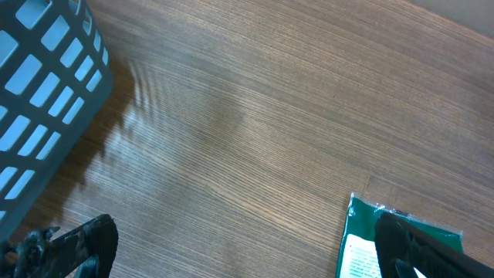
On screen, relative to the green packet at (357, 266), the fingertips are higher.
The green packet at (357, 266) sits 0.22 m from the gripper's fingertips.
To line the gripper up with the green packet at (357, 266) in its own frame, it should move 0.11 m right and 0.16 m down.
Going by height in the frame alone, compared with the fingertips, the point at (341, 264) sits lower.
